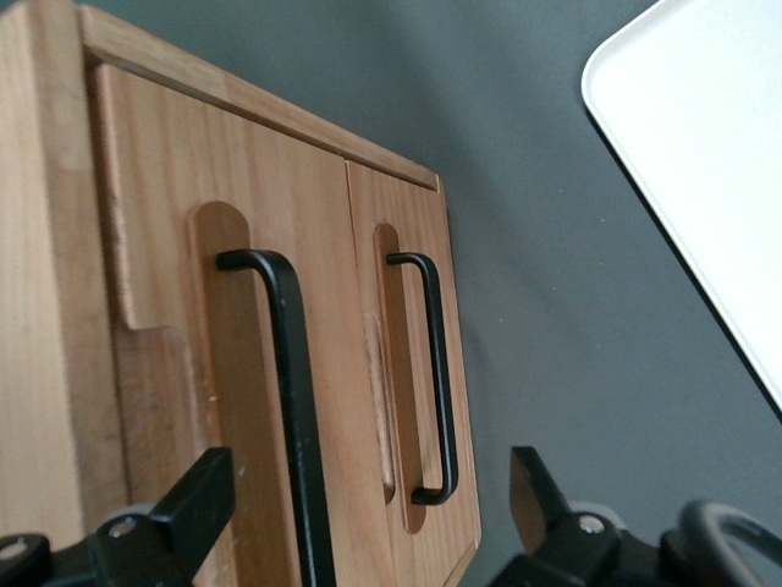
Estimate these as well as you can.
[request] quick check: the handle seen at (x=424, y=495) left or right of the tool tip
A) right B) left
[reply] A
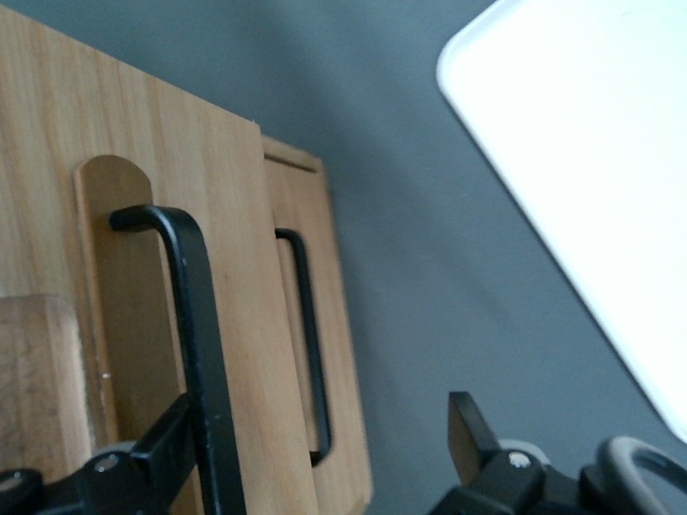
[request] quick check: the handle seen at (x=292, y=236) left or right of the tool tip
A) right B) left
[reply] B
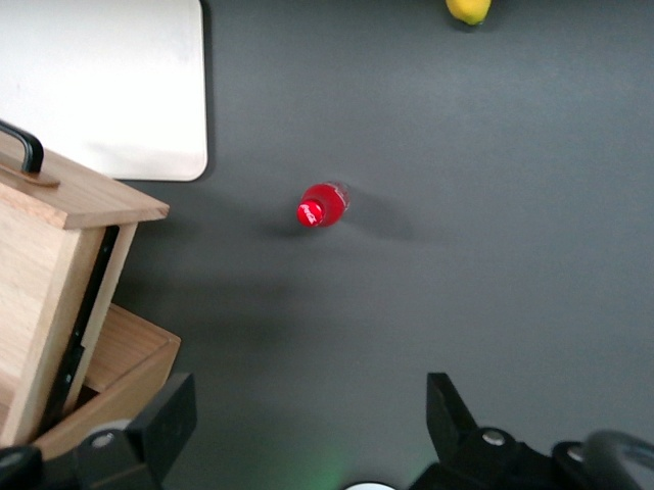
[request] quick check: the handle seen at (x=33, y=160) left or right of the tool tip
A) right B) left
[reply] B
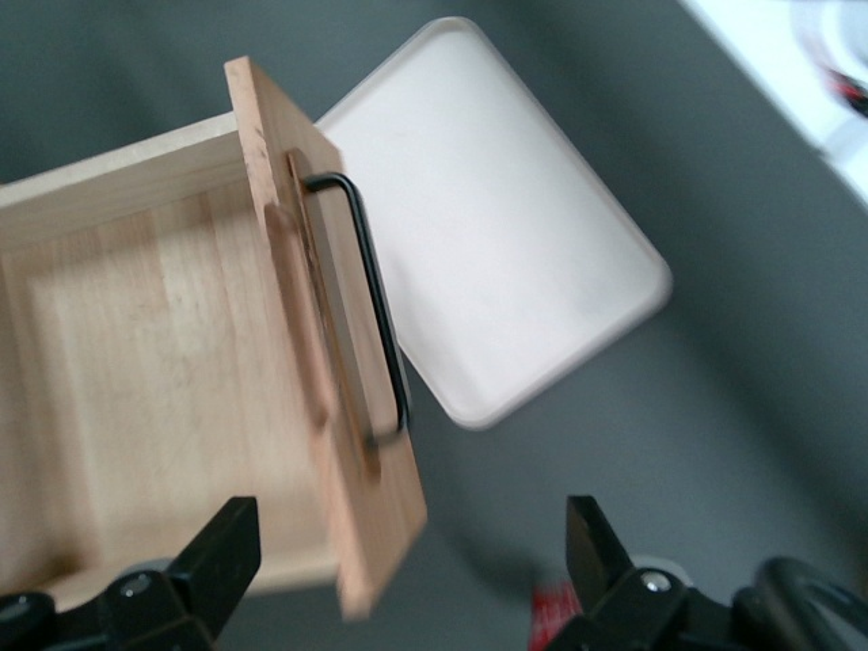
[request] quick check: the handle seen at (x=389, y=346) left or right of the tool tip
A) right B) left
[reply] B
